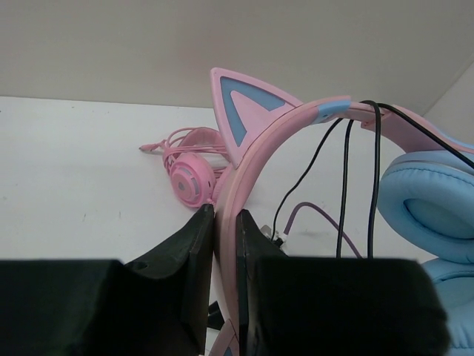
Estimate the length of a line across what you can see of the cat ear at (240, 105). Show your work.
True span ≈ 3.8 cm
Edges: (211, 75), (264, 130)
Span in pixels = sqrt((264 - 211)^2 + (130 - 75)^2) = 76 px
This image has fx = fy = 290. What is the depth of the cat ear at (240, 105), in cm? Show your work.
Depth = focal length * true span / span in pixels = 290 * 3.8 / 76 = 14.5 cm
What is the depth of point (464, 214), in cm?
16.8
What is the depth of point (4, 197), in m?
0.548
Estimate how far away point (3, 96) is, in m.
0.687
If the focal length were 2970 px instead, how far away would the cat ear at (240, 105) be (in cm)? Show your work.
Depth = focal length * true span / span in pixels = 2970 * 3.8 / 76 = 148.5 cm
